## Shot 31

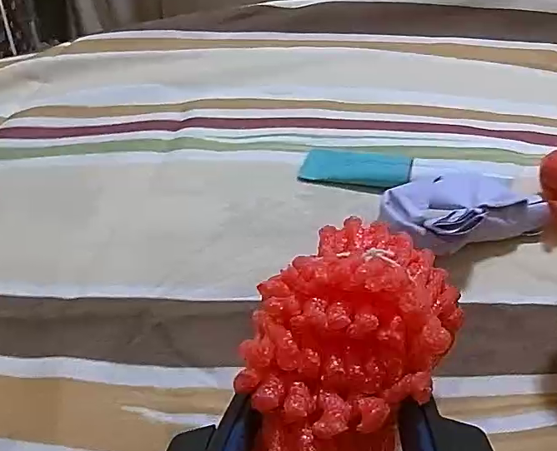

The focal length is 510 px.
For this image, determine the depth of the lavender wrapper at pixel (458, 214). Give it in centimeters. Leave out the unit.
18.1
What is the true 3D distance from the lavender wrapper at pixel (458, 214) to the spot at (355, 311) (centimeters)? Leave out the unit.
9.7
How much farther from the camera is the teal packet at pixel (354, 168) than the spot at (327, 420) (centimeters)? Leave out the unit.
13.4
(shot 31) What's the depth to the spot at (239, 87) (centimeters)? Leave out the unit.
29.5
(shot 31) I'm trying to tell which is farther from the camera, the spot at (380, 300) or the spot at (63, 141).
spot at (63, 141)
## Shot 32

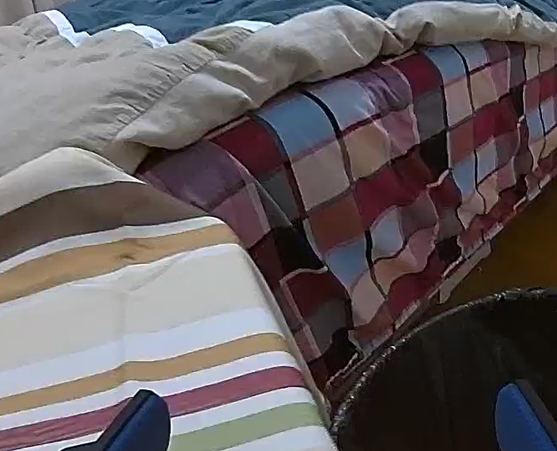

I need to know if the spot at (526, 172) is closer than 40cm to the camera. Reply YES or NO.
NO
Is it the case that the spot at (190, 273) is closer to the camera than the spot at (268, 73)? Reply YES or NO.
YES
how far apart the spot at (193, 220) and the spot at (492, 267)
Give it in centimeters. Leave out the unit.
100.2
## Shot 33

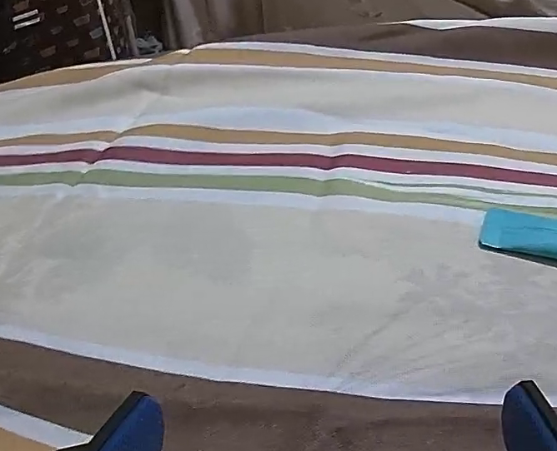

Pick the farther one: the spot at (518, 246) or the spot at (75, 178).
spot at (75, 178)
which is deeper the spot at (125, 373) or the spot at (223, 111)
spot at (223, 111)
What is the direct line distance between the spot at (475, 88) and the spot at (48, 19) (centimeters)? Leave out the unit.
87.7
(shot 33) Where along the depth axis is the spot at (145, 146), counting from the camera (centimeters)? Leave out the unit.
26.5
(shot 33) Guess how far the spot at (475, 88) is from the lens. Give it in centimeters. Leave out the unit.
28.0
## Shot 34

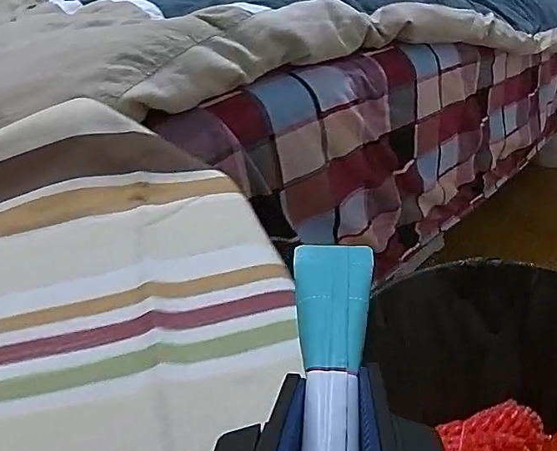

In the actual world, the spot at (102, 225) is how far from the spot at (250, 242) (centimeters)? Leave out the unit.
9.0
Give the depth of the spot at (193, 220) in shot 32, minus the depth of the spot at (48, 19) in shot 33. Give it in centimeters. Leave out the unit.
-57.2
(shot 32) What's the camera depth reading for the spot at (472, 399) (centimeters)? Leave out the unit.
29.5
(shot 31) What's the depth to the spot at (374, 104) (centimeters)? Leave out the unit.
27.8
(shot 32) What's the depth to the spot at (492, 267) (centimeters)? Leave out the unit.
112.6
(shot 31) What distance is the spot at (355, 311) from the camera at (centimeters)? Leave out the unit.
10.1
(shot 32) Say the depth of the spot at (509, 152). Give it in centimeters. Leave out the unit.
79.0
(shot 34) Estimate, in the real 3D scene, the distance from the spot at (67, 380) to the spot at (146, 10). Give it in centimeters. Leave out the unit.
52.9
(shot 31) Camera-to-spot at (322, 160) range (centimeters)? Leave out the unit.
23.3
